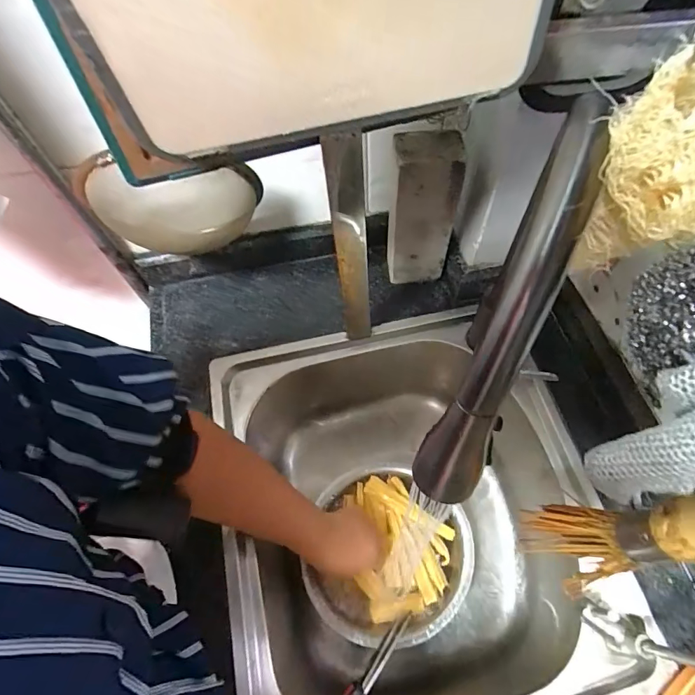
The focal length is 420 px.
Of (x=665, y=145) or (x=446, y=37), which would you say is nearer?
(x=665, y=145)

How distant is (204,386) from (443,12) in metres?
0.451

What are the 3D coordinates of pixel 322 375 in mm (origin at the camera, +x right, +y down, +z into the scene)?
(-35, 44, 647)

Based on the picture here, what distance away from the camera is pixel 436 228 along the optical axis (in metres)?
0.506

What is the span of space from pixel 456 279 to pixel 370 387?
0.702ft

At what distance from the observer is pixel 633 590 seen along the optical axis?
401mm

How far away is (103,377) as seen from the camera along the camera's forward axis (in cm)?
29.4

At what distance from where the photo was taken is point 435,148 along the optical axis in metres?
0.431

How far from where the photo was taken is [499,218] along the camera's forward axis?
0.481 meters

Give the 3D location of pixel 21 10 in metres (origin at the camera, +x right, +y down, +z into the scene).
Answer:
(-0.247, -0.257, 0.364)

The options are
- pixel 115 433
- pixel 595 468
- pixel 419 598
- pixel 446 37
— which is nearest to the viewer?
pixel 595 468

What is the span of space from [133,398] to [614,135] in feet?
1.061

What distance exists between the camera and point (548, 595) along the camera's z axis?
1.547ft

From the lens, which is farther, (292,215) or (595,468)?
(292,215)

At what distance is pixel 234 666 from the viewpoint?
38.9cm

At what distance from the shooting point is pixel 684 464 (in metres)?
0.137

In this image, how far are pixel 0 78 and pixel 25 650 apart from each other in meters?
0.473

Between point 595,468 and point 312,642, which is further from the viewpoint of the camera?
point 312,642

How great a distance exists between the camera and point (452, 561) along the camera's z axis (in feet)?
1.841

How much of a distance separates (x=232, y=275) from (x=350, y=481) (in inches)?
13.41

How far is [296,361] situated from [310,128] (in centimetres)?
33.9

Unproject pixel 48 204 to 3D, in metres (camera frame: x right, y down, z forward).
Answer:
(-0.317, -0.152, 0.495)

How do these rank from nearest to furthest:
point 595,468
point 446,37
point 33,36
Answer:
point 595,468 → point 446,37 → point 33,36
